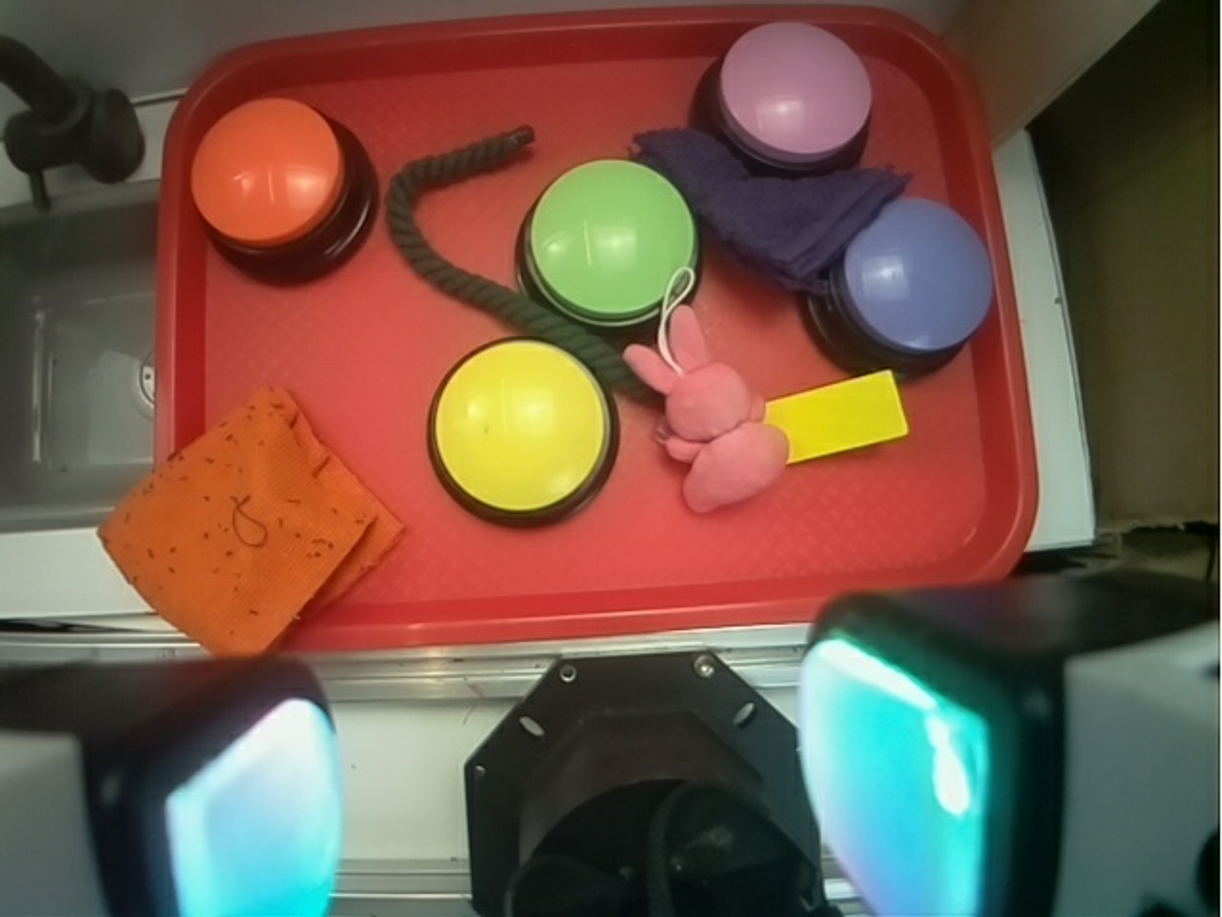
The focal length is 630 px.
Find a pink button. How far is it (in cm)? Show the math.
Pixel: (795, 88)
Edges: (715, 96), (871, 96)
Apparent size = 871 − 715 = 156 px
Actual size ≈ 7.1 cm
Distance = focal length × actual size ÷ apparent size = 630 × 7.1 ÷ 156 = 28.7 cm
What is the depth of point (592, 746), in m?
0.246
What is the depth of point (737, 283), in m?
0.303
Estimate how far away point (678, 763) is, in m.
0.216
